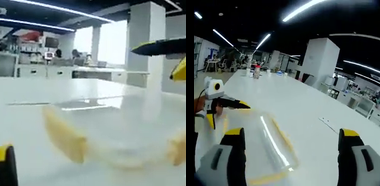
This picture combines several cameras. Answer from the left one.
Looking through the camera, the point at (155,44) is about 1.0 feet away.
The vector from the point at (51,29) to the point at (134,82) has a length of 11.9 feet.
The point at (105,14) sits 17.8 feet from the camera.
In camera coordinates, the point at (134,82) has a depth of 13.9 feet.
The additional distance from the camera to the point at (51,29), beyond the point at (178,21), is 4.3 feet.
